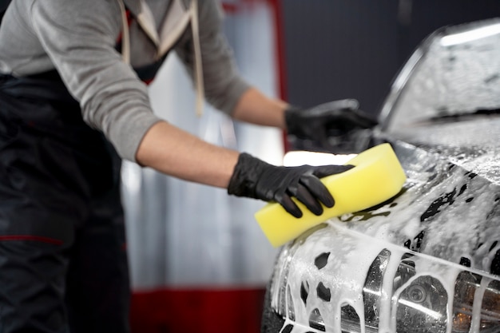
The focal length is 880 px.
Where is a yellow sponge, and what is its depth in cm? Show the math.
Location: (344, 192)
Opposite edges: (264, 233), (400, 164)
Size in the image = sqrt((400 - 264)**2 + (233 - 164)**2) = 153 px
Real size ~ 21.8 cm
Depth = focal length * real size / size in the image = 880 * 21.8 / 153 = 125.4 cm
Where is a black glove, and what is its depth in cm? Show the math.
Location: (283, 183)
Opposite edges: (231, 178), (327, 189)
Size in the image = sqrt((327 - 231)**2 + (189 - 178)**2) = 97 px
Real size ~ 14.4 cm
Depth = focal length * real size / size in the image = 880 * 14.4 / 97 = 130.6 cm
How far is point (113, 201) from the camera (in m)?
1.707
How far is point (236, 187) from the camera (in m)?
1.367
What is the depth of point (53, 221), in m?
1.510
